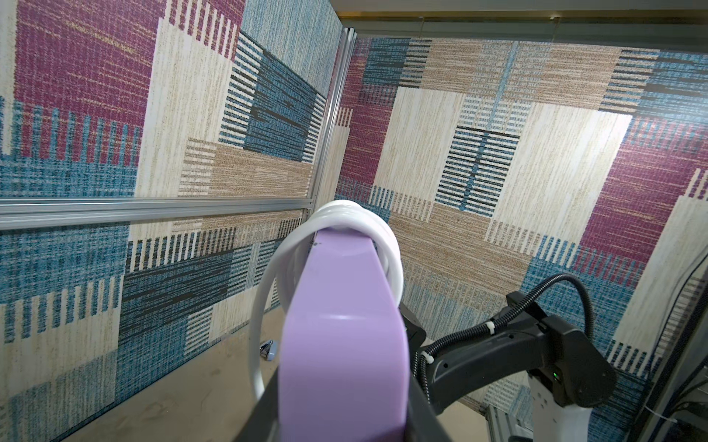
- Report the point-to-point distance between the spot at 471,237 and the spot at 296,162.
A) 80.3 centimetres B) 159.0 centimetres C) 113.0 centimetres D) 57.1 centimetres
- D)
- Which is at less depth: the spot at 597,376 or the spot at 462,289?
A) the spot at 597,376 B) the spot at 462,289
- A)
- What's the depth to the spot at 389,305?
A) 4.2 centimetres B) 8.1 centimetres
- B)
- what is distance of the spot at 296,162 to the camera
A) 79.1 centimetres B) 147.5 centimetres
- A)
